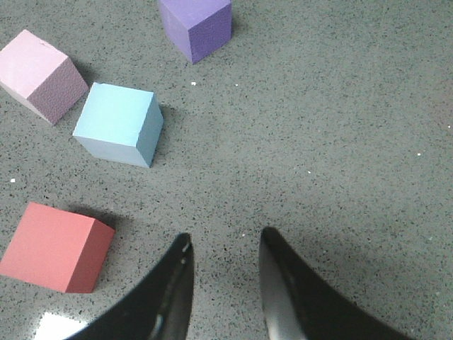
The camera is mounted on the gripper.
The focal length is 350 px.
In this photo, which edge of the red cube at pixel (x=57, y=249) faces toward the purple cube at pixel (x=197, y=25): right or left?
right
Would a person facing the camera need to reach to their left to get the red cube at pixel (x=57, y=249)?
no
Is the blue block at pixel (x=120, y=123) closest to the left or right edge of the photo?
left
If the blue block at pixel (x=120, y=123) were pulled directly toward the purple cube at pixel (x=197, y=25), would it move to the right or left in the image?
right
